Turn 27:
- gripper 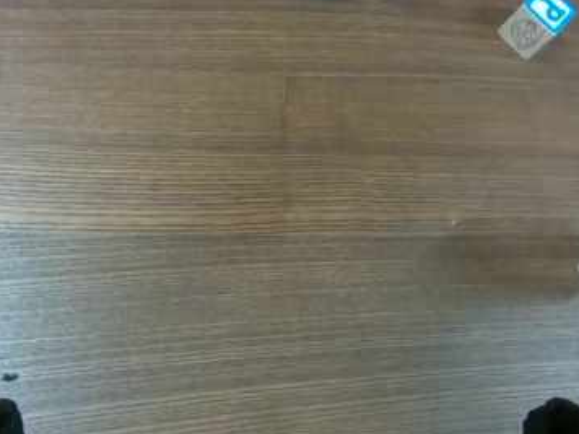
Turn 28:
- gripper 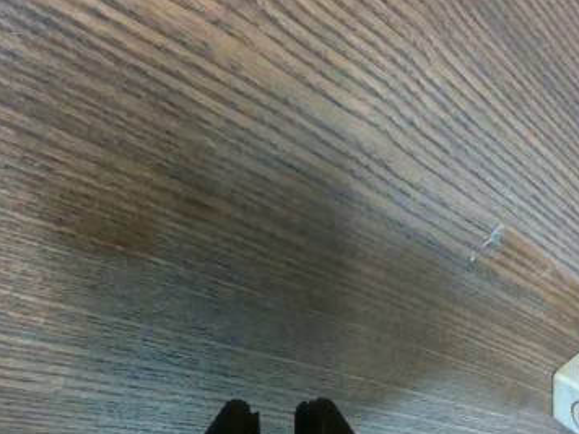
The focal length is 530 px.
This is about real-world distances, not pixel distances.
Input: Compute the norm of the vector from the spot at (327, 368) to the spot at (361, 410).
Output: Estimated: 0.025 meters.
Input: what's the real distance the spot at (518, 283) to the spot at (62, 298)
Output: I get 0.143 meters.
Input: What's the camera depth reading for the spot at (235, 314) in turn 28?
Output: 0.124 meters, roughly.
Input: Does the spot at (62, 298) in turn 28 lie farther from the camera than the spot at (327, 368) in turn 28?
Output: No
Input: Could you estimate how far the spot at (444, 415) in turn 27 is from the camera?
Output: The spot at (444, 415) in turn 27 sits about 0.291 meters away.
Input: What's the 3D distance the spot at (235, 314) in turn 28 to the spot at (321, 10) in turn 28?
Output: approx 0.070 meters
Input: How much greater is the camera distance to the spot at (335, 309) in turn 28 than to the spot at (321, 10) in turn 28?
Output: It's 0.030 meters farther away.
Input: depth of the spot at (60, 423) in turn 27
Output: It's about 0.252 meters away.
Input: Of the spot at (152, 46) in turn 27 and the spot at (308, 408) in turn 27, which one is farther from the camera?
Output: That's the spot at (152, 46) in turn 27.
